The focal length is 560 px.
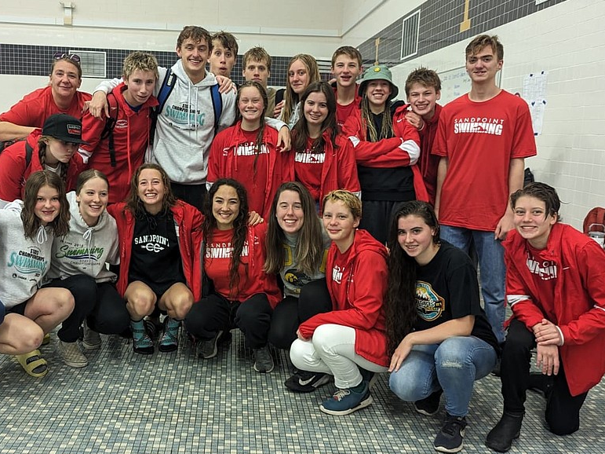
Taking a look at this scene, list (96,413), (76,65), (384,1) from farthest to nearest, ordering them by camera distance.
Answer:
(384,1)
(76,65)
(96,413)

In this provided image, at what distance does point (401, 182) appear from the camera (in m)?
3.19

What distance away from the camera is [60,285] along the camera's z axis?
2777mm

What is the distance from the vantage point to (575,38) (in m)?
4.10

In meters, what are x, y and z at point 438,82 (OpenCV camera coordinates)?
(0.76, -0.82, 3.28)

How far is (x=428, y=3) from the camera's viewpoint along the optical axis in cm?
664

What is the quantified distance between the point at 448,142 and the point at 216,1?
26.6ft

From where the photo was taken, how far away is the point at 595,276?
2.34 metres

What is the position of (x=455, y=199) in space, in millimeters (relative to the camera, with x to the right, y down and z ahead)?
(831, -151, 3162)

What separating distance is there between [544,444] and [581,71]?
8.93 ft

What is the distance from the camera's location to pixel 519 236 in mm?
2522

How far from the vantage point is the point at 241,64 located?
32.8 feet

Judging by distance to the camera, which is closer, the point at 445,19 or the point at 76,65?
the point at 76,65

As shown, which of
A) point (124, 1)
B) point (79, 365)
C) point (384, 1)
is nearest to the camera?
point (79, 365)

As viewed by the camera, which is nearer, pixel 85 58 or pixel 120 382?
pixel 120 382

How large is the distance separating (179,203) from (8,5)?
8569mm

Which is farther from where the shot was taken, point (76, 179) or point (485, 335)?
point (76, 179)

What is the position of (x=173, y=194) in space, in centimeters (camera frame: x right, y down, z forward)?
(-72, -18, 311)

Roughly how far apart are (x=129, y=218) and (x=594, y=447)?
2368 mm

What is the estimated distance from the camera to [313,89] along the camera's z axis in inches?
117

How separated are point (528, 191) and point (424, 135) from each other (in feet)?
3.56

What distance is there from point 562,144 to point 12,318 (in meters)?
3.78

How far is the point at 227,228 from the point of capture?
2.97 m
